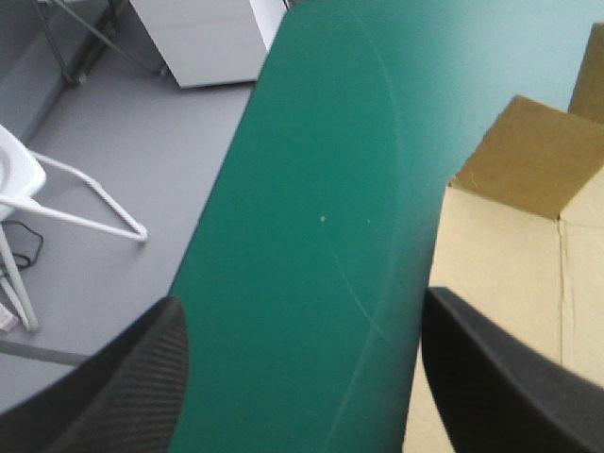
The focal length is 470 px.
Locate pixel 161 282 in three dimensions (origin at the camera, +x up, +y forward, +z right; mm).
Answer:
(-239, 1407, -410)

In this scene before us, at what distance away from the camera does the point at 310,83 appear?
0.56m

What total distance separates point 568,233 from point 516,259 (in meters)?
0.05

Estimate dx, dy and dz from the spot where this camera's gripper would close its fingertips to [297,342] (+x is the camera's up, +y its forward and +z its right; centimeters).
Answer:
(-8.1, 26.0, -0.2)

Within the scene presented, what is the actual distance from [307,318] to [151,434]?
11.82 inches

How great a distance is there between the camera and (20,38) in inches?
79.63

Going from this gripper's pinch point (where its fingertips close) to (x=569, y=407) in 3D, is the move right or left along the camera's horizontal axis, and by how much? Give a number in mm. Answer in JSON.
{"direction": "right", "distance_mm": 37}

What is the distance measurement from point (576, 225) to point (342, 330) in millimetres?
207

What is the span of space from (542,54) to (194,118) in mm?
1464

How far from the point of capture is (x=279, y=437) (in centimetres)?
34.4

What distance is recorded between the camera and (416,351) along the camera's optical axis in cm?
35.4

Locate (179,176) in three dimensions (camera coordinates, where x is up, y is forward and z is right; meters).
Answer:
(0.096, 1.638, -0.415)

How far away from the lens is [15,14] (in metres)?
1.99

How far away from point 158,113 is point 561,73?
1.63m

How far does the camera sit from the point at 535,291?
359 millimetres

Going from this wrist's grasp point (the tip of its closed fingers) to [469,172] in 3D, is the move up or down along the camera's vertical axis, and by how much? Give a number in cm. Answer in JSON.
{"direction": "up", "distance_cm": 5.6}

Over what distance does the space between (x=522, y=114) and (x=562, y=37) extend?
0.24 metres

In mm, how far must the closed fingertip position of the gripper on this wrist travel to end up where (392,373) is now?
257

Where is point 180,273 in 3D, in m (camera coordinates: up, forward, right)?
(-0.067, 0.445, -0.112)

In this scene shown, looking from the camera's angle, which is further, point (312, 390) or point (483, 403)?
point (312, 390)

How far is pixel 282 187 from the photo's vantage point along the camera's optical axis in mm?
474

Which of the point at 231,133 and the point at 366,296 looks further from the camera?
the point at 231,133

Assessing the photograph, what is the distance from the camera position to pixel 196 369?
38.7 centimetres

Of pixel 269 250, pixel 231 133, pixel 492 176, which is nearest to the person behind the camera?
pixel 492 176

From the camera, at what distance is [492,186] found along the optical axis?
1.229 feet

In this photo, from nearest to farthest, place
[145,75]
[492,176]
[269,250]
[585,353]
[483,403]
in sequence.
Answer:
[483,403], [585,353], [492,176], [269,250], [145,75]
